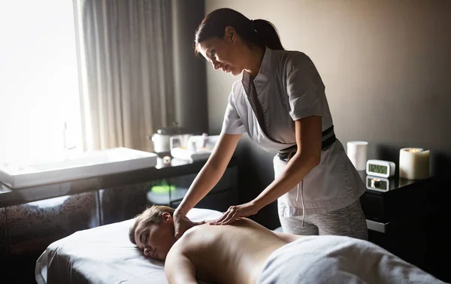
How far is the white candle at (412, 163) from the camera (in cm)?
221.3
